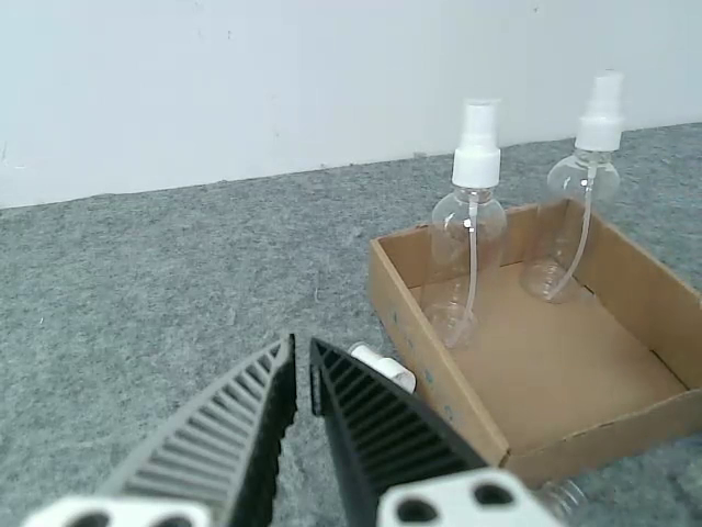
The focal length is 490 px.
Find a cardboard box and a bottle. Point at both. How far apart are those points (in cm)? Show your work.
Cardboard box: at (566, 389), depth ≈ 35.2 cm
Bottle: at (468, 220), depth ≈ 32.3 cm
Gap across the image ≈ 14.0 cm
Depth gap = 35.2 - 32.3 = 2.9 cm
Distance = sqrt(gap across the image^2 + depth gap^2) = sqrt(14.0^2 + 2.9^2) = 14.3 cm
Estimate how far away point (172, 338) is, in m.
0.40
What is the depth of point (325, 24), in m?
0.51
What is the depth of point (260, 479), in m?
0.09
